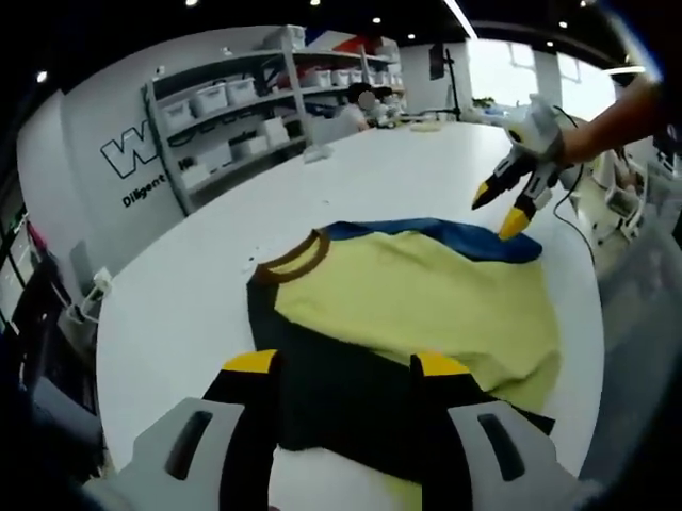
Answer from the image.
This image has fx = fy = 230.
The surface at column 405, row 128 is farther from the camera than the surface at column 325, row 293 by 1016 millimeters.
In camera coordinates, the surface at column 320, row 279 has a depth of 320 millimeters.
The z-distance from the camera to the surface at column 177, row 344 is 262 millimeters.
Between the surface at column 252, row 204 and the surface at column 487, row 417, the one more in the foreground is the surface at column 487, row 417.
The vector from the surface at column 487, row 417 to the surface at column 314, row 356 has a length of 190 millimeters.
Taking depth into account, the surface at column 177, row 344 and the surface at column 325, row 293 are 256 millimeters apart.
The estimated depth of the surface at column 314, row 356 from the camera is 215 millimeters.
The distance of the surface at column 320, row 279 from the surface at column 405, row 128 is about 1400 millimeters.
